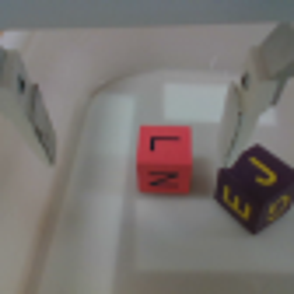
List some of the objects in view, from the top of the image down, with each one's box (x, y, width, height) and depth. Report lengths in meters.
white plastic tray: [38, 70, 256, 224]; 0.236 m
red letter cube: [136, 126, 56, 66]; 0.238 m
dark purple letter cube: [217, 144, 77, 90]; 0.215 m

